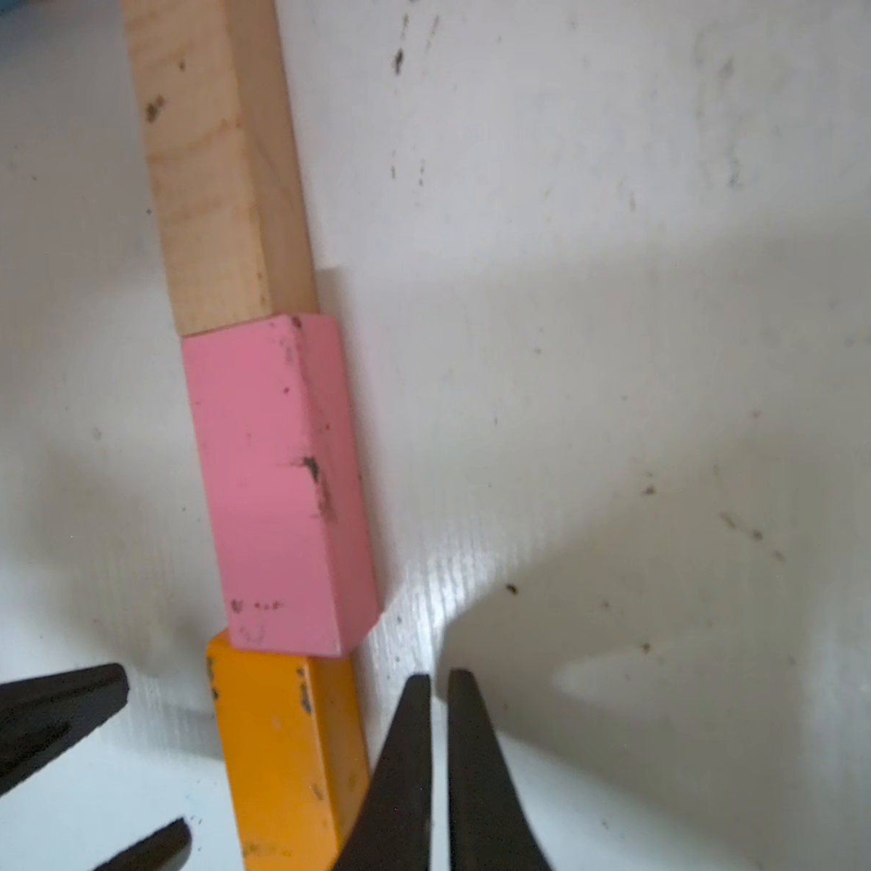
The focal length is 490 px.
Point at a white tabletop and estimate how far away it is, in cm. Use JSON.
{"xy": [704, 302], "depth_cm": 7.7}
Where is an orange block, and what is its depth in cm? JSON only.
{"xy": [289, 753], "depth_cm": 10.1}
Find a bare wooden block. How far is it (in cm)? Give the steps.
Location: (215, 167)
Edge pixels: (147, 169), (295, 144)
Span in pixels = √((295 - 147)² + (169 - 144)²) = 150 px
Physical span ≈ 2.9 cm
Distance from the camera = focal length × physical span / span in pixels = 490 × 2.9 / 150 = 9.5 cm
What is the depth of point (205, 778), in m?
0.135
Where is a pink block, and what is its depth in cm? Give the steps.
Location: (281, 483)
Edge pixels: (257, 320), (312, 655)
Span in pixels = √((312 - 257)² + (655 - 320)²) = 339 px
Physical span ≈ 6.0 cm
Distance from the camera = focal length × physical span / span in pixels = 490 × 6.0 / 339 = 8.7 cm
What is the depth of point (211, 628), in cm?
12.6
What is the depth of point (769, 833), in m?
0.086
